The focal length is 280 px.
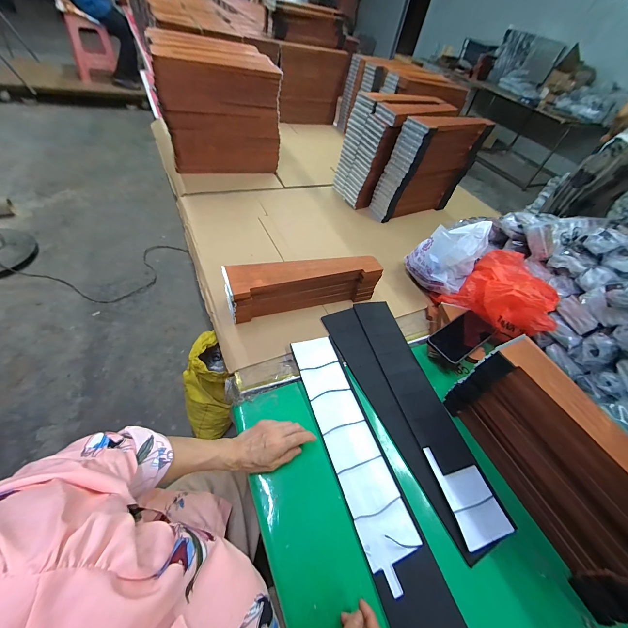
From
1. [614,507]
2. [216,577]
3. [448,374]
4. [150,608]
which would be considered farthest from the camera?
[448,374]

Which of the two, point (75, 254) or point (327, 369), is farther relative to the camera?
point (75, 254)

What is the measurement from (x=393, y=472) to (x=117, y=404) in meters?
1.11

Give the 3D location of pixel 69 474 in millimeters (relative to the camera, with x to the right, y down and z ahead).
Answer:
(-166, 109, 189)

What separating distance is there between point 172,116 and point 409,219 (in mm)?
868

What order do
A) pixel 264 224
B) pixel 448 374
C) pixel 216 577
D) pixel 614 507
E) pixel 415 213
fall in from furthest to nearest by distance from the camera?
1. pixel 415 213
2. pixel 264 224
3. pixel 448 374
4. pixel 614 507
5. pixel 216 577

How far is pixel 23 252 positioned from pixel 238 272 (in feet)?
5.63

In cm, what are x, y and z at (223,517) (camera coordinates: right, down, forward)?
(-15.2, 34.0, 46.5)

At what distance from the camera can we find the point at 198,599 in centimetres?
17.7

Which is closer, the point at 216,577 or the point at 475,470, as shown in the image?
the point at 216,577

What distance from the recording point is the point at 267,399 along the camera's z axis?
52.8cm

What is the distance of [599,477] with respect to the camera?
369 millimetres

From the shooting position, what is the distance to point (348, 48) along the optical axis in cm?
142.7

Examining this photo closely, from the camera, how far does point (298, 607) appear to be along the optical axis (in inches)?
14.14

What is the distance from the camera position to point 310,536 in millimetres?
404

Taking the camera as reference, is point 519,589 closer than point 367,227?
Yes

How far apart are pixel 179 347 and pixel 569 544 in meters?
1.37

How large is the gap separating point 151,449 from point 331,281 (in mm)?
453

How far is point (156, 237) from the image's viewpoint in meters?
1.76

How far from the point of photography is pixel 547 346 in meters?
0.71

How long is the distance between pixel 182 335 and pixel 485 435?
1275mm

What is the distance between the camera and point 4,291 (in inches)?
54.32

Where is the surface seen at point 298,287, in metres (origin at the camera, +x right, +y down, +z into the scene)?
(-0.033, -0.058, 0.604)
